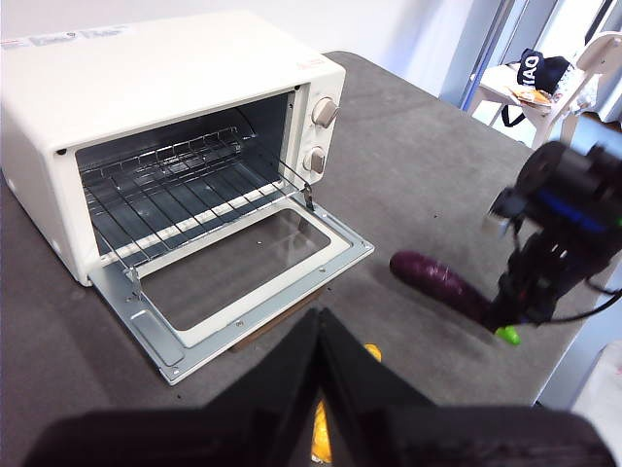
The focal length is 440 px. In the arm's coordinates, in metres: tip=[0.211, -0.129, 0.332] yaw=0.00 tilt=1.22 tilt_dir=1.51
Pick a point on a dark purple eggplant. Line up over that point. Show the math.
Dark purple eggplant: pixel (432, 277)
Where the gripper would land: below the image
Gap right in the image ≈ 0.182 m
Gap up in the image ≈ 0.303 m
Image right, in the arm's axes = (cos(yaw), sin(yaw)) = (cos(0.00), sin(0.00)) = (1.000, 0.000)
Image up, in the arm's axes = (-sin(yaw), cos(yaw)) = (0.000, 1.000)
Move = gap right × image right + gap up × image up = 0.182 × (1.000, 0.000) + 0.303 × (0.000, 1.000) = (0.182, 0.303) m
New position = tip + move = (0.211, -0.129) + (0.182, 0.303) = (0.393, 0.174) m
Distance to move = √(0.182² + 0.303²) = 0.353 m
Lined up already (within 0.02 m)? 0.353 ≥ 0.02, so no
